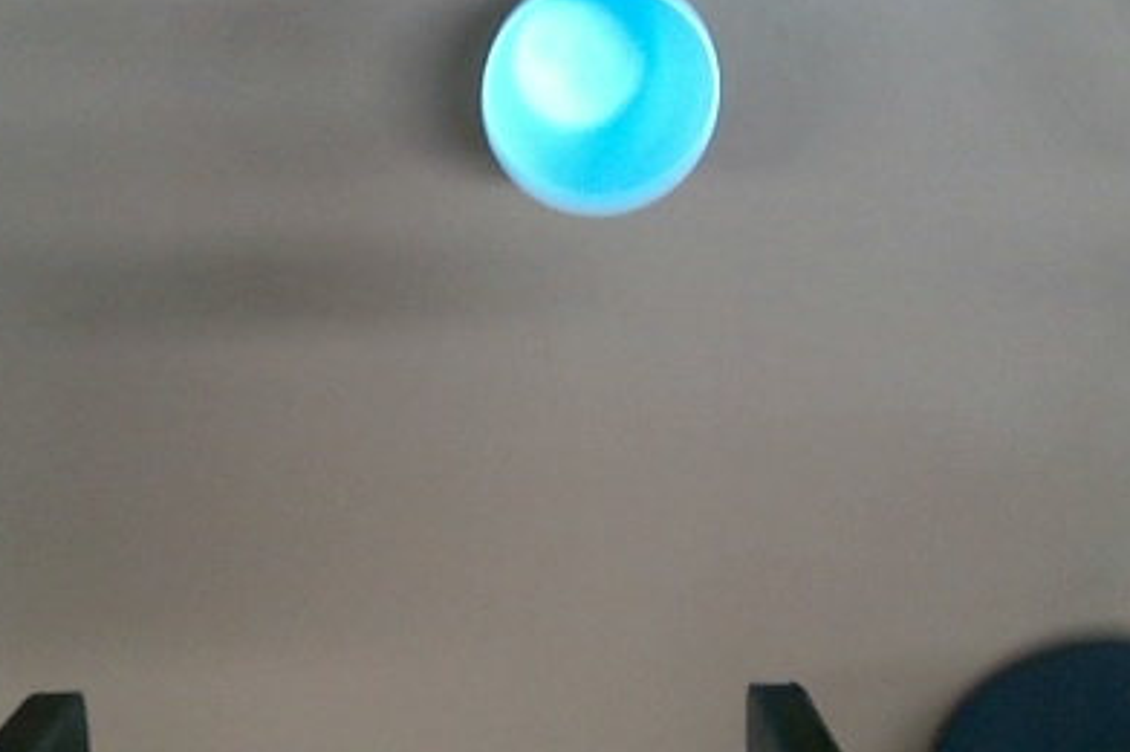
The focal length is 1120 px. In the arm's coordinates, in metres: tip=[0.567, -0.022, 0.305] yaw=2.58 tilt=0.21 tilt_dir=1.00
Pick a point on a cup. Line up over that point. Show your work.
Cup: at (599, 79)
Where the gripper would land: (462, 195)
Offset right in the image ≈ 0.054 m
Offset up in the image ≈ 0.049 m
Image right, in the arm's axes = (cos(yaw), sin(yaw)) = (cos(2.58), sin(2.58)) = (-0.846, 0.533)
Image up, in the arm's axes = (-sin(yaw), cos(yaw)) = (-0.533, -0.846)
Move = offset right × image right + offset up × image up = 0.054 × (-0.846, 0.533) + 0.049 × (-0.533, -0.846) = (-0.072, -0.013) m
Target = tip + move = (0.567, -0.022) + (-0.072, -0.013) = (0.495, -0.035) m
Distance to move = √((-0.072)² + (-0.013)²) = 0.073 m
Already lined up (within 0.02 m)? 0.073 ≥ 0.02, so no
